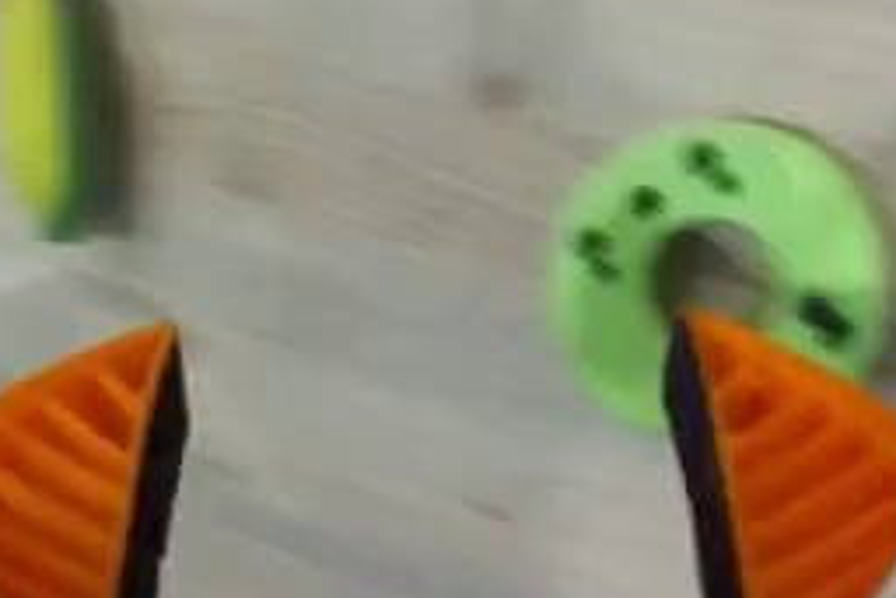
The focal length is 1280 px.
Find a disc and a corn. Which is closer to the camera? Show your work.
Disc: pixel (722, 257), depth ≈ 35.5 cm
Corn: pixel (47, 96), depth ≈ 42.2 cm
Compare the depths: 35.5 < 42.2
Closer to the camera: disc
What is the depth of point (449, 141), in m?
0.391
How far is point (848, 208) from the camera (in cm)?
32.4
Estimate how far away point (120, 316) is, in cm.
45.3
